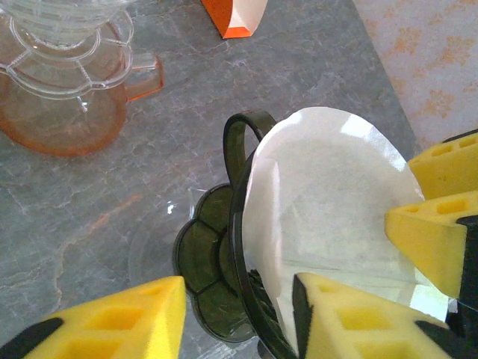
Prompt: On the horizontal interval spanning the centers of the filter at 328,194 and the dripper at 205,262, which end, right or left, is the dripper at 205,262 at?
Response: left

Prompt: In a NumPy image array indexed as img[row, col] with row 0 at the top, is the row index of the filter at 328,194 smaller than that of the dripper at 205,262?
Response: yes

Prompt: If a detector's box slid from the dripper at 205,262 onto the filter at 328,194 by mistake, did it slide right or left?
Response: right

